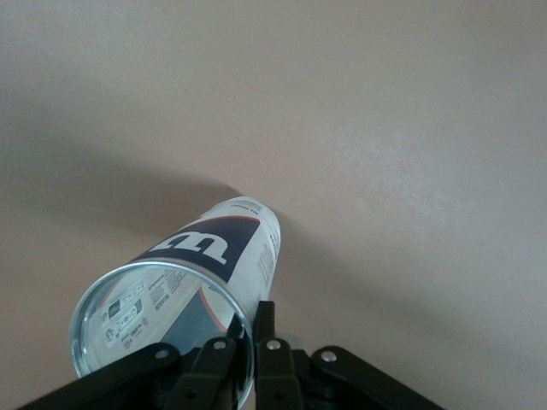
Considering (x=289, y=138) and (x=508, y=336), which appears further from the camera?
(x=508, y=336)

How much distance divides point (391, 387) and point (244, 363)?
0.061 m

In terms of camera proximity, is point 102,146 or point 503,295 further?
point 503,295

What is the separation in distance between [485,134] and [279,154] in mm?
239

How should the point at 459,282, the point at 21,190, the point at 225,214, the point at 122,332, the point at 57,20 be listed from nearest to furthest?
the point at 122,332
the point at 225,214
the point at 57,20
the point at 21,190
the point at 459,282

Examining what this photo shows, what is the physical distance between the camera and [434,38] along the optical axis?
13.64 inches

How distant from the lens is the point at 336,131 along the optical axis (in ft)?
1.172

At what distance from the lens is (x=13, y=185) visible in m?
0.332

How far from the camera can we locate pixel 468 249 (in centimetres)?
40.6

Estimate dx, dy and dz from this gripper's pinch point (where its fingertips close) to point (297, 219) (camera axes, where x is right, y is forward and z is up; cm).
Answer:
(3.4, 20.9, 5.1)

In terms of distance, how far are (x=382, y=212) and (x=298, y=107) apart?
0.502ft

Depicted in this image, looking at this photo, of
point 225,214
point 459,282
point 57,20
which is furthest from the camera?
point 459,282

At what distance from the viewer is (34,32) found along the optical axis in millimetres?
306

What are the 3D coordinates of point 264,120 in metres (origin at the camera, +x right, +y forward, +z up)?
(-0.012, 0.346, 0.093)

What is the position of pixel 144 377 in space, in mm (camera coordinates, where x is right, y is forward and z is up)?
(-41, 102, -53)

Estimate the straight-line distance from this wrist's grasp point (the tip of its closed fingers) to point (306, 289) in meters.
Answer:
0.236

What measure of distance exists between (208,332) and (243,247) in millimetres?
65

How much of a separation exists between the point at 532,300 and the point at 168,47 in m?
0.534

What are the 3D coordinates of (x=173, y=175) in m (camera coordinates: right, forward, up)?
(-0.108, 0.348, 0.035)

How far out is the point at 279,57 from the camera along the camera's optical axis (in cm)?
33.5

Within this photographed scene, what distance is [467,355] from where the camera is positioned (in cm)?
44.0

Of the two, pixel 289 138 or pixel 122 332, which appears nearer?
pixel 122 332

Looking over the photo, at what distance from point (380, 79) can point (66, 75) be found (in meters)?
0.315

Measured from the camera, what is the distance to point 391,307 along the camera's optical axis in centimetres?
41.2

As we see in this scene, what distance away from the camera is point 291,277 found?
38.8 cm

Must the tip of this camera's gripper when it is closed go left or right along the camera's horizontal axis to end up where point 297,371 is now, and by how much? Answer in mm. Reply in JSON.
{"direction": "right", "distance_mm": 17}

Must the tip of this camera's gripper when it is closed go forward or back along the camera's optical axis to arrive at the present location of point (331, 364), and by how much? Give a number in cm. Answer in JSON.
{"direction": "back", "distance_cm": 5.6}
